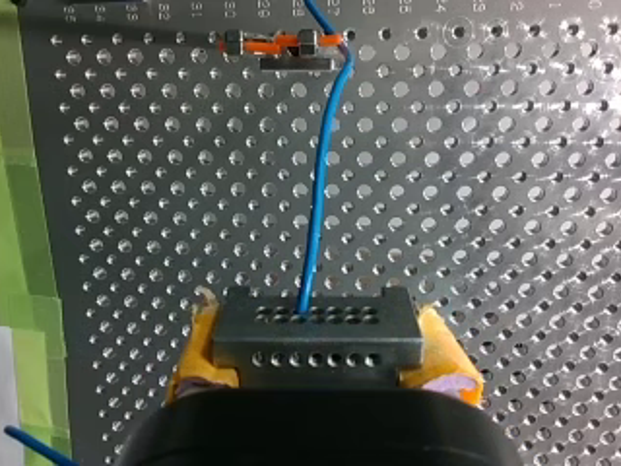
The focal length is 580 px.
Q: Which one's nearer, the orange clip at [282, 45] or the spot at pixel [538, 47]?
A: Comparing the orange clip at [282, 45] and the spot at pixel [538, 47], the smaller distance from the camera belongs to the orange clip at [282, 45].
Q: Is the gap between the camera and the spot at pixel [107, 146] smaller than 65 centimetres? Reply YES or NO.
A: YES.
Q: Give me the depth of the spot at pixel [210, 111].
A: The spot at pixel [210, 111] appears at a camera distance of 36.0 centimetres.
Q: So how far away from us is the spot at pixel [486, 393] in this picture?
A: From where the picture was taken, the spot at pixel [486, 393] is about 38.4 centimetres away.
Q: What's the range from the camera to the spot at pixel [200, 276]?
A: The picture puts the spot at pixel [200, 276] at a depth of 39.0 centimetres.
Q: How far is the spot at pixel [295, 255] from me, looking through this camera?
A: The camera is separated from the spot at pixel [295, 255] by 37.9 centimetres.
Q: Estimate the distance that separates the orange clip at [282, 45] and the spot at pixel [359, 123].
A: The distance separating the orange clip at [282, 45] and the spot at pixel [359, 123] is roughly 16.5 centimetres.
